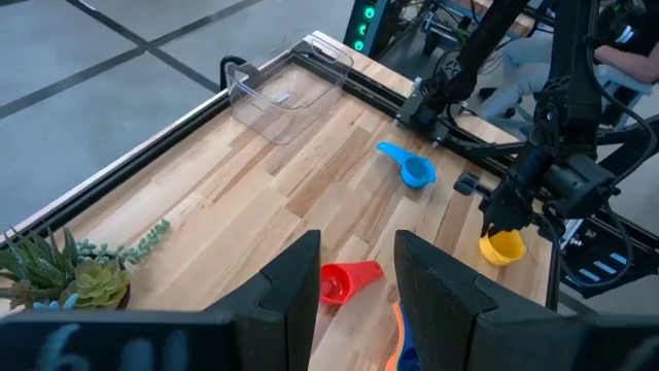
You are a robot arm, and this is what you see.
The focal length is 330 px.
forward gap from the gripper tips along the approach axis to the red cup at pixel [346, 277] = 340 millimeters.
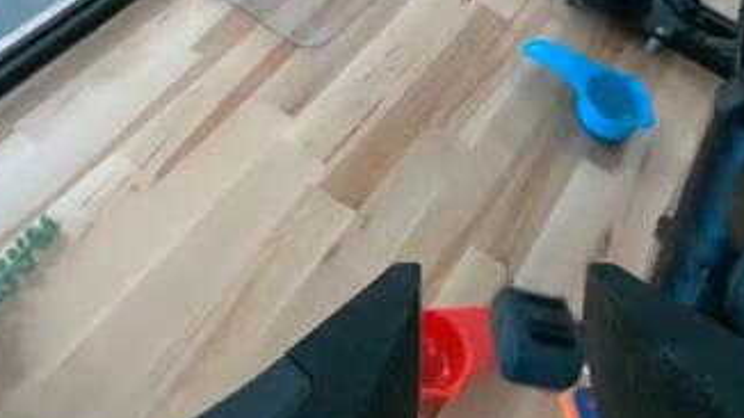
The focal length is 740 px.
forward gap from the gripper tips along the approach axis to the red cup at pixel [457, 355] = 344 millimeters.
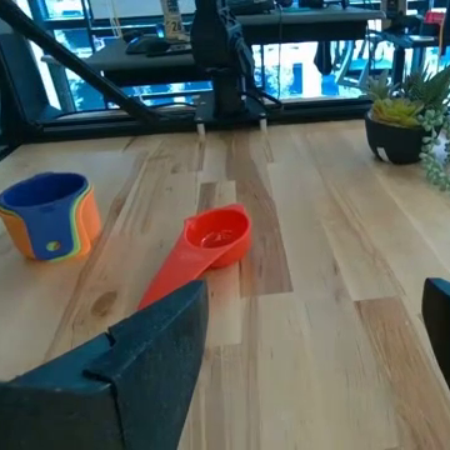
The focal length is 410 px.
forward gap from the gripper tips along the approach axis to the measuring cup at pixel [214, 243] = 249 millimeters.
